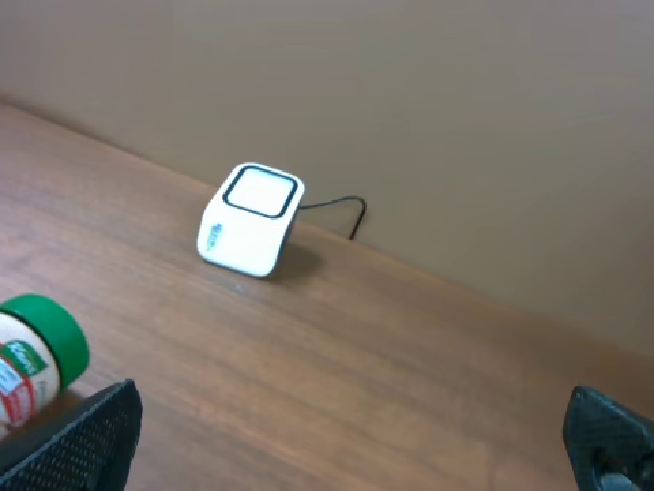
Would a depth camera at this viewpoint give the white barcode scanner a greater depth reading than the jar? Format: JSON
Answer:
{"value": "yes"}
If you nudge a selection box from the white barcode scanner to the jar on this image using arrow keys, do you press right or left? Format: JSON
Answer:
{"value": "left"}
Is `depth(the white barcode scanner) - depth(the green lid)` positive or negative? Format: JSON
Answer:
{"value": "positive"}
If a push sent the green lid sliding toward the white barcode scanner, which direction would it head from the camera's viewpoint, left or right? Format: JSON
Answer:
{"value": "right"}
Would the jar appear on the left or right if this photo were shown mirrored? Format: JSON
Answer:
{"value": "right"}
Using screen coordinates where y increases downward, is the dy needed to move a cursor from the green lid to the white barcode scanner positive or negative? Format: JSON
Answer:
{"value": "negative"}
